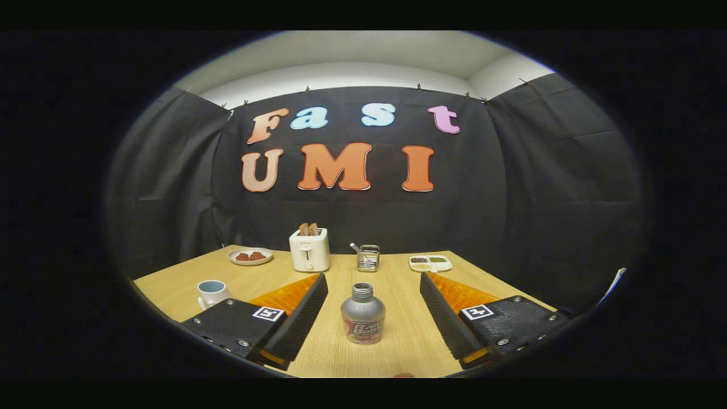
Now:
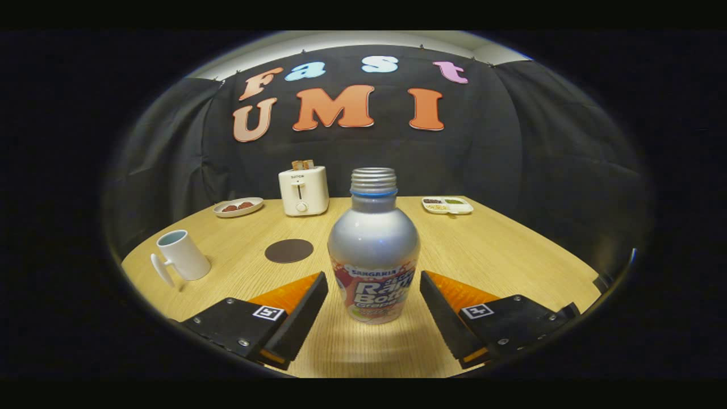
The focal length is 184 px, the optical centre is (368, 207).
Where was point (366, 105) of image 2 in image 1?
[363, 166]
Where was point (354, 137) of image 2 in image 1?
[353, 199]
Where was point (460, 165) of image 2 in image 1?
[449, 222]
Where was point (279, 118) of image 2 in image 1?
[285, 172]
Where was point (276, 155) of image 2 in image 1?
[282, 209]
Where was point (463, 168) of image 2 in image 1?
[452, 225]
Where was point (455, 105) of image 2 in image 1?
[445, 161]
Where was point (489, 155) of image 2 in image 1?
[477, 211]
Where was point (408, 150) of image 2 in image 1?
[400, 212]
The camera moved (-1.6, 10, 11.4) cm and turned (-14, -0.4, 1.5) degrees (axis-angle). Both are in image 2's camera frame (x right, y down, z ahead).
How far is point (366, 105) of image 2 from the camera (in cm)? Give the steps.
Match in image 1: (363, 166)
Lens distortion: too large to triangulate
Depth ≈ 73.8 cm
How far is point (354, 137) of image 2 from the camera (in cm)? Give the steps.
Match in image 1: (353, 199)
Lens distortion: too large to triangulate
Depth ≈ 80.0 cm
